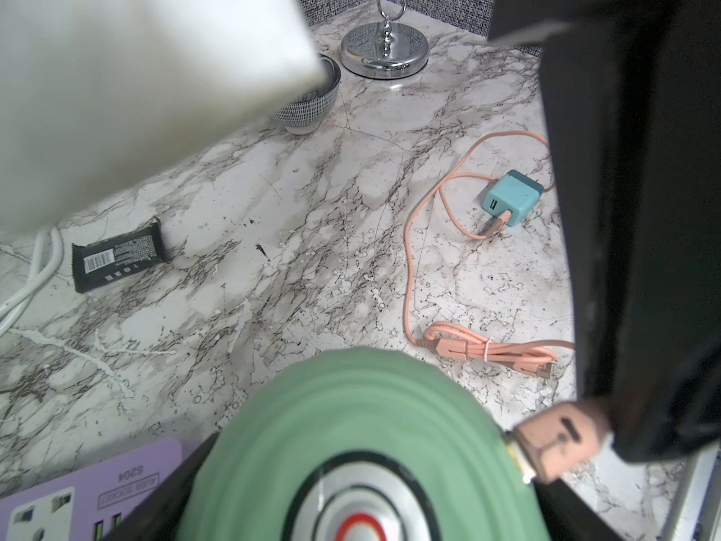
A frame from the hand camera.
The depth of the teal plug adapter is 29.6 centimeters.
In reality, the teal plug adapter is 4.5 centimeters wide.
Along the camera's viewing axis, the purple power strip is 17.0 centimeters out.
